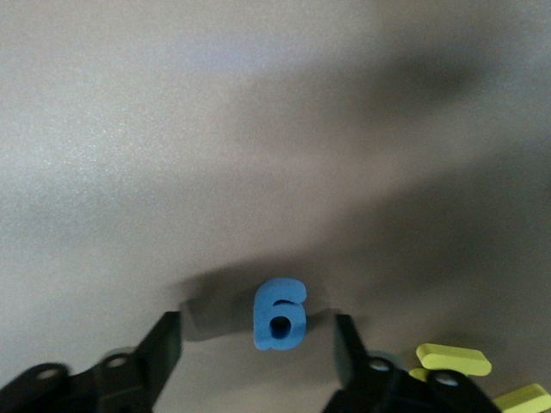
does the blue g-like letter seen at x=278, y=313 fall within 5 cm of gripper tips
Yep.
